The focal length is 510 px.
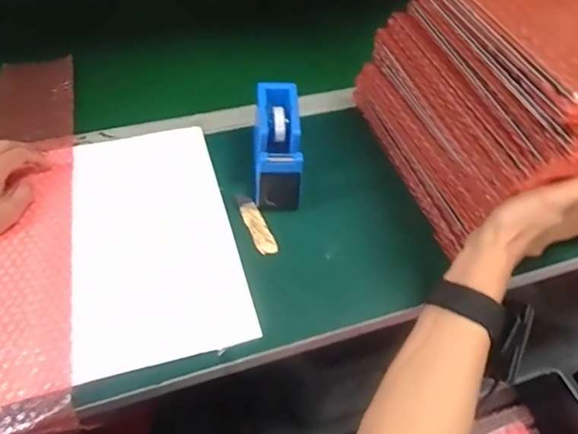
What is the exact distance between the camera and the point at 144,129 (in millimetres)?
634

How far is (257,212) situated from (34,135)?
31.2cm

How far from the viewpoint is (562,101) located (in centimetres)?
35.5

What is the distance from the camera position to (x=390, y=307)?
1.590 feet

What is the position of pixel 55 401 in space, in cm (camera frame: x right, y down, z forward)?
(-18.9, 14.9, 40.9)

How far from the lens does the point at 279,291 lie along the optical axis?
1.606 feet

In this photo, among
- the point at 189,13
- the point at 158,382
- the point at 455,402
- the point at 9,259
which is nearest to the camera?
the point at 455,402

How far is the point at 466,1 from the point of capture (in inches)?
18.38

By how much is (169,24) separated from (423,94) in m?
0.609

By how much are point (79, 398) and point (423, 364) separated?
0.915 ft

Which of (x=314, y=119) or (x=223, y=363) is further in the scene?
(x=314, y=119)

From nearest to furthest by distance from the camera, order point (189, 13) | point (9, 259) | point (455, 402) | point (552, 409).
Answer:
1. point (455, 402)
2. point (9, 259)
3. point (552, 409)
4. point (189, 13)

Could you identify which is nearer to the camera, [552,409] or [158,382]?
[158,382]

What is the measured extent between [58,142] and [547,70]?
52.9 cm

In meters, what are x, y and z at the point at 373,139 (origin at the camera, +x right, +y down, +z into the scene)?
(0.110, -0.101, 0.660)

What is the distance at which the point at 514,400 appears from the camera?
30.45 inches

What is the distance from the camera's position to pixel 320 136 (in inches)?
24.98

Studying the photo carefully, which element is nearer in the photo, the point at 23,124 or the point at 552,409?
the point at 23,124

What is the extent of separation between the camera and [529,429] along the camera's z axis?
0.754 meters

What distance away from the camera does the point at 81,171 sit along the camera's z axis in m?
0.616

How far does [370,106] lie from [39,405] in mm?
483

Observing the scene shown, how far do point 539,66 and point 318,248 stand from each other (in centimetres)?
26.1

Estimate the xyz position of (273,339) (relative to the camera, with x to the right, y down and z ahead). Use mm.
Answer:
(-14, 111, 460)
